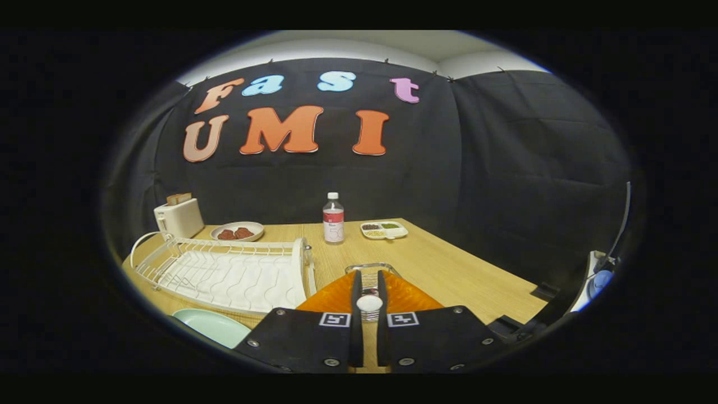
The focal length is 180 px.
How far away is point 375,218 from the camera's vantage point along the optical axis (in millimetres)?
852

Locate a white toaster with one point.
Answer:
(178,217)

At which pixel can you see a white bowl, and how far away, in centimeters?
(236,231), 55.5 centimeters

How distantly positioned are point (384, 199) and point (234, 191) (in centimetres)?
68.9

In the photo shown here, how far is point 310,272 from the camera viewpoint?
365 millimetres

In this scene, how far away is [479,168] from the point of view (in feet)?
2.603

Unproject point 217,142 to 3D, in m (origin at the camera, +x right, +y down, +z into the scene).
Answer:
(-0.656, -0.352, 0.585)

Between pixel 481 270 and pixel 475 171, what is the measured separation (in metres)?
0.666

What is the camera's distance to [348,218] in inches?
32.27

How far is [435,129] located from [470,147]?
8.89 inches

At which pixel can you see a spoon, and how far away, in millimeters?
[369, 304], 90 millimeters

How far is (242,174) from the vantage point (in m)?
0.657

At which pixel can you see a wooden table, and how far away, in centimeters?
[448,263], 42.7 centimeters

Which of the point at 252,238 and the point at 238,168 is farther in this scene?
the point at 238,168

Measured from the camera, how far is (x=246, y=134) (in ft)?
2.035

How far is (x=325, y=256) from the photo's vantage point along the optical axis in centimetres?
46.8

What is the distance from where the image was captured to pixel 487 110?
666 mm

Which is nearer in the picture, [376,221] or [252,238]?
[252,238]

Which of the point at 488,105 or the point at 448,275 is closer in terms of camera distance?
the point at 448,275

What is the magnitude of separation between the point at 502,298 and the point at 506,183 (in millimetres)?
688

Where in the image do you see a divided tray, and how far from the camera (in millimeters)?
(383, 230), 642 millimeters

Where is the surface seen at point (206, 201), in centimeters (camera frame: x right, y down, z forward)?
(-72.6, -4.3, 62.8)

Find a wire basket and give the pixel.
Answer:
[372,268]
